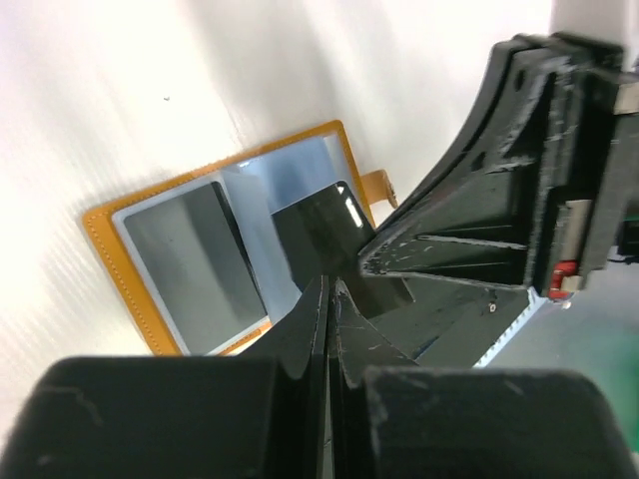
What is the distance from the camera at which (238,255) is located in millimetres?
230

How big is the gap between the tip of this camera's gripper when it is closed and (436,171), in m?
0.083

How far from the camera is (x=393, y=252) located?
7.53 inches

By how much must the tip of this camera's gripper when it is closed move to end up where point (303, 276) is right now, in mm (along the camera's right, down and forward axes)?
(-12, 0, 55)

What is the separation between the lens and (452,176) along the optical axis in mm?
171

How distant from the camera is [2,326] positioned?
0.576ft

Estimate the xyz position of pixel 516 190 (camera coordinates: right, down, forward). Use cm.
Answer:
(8.2, -2.1, 16.6)

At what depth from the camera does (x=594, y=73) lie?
0.127 m

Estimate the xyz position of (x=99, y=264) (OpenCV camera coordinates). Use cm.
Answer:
(-11.3, 1.2, 19.4)

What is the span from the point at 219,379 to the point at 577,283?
0.571 feet

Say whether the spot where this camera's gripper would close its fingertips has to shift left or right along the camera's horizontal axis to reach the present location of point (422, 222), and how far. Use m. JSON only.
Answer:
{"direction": "right", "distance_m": 0.044}

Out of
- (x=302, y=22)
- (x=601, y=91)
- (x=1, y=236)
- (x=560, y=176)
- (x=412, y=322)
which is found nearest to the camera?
(x=601, y=91)

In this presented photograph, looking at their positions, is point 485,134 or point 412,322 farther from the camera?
point 412,322

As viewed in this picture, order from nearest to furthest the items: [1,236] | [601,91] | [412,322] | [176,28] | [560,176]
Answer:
1. [601,91]
2. [560,176]
3. [1,236]
4. [176,28]
5. [412,322]

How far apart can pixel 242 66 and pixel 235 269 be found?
11.8 cm

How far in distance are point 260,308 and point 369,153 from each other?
0.433 feet

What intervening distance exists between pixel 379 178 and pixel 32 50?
19.7 cm

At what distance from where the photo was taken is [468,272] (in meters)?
0.190

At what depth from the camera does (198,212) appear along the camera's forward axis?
21.6 centimetres

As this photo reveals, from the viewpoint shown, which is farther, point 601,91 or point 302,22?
point 302,22

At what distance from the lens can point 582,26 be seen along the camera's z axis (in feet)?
0.472

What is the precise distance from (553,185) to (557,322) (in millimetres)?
345

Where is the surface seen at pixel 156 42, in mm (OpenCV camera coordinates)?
(-87, -102, 199)

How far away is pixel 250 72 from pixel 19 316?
173mm

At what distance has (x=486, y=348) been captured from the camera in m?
0.358

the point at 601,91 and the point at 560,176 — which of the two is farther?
the point at 560,176

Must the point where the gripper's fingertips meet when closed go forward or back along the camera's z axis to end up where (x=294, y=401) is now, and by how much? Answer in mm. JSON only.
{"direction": "back", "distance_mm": 105}
